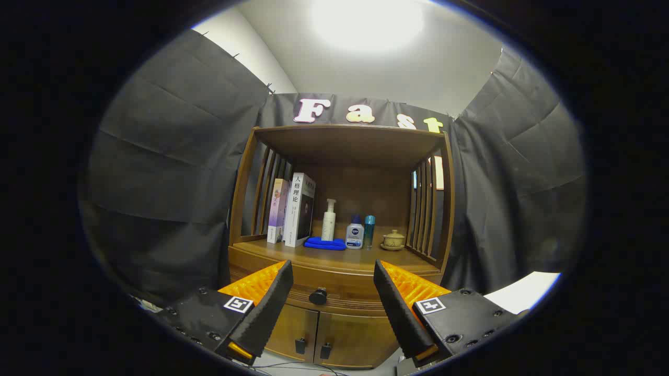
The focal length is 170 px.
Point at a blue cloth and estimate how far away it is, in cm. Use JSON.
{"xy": [314, 243], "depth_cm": 53.4}
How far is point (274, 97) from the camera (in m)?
1.356
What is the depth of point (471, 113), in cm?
113.5
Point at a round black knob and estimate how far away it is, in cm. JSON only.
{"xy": [319, 295], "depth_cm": 27.6}
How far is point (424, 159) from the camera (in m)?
0.542
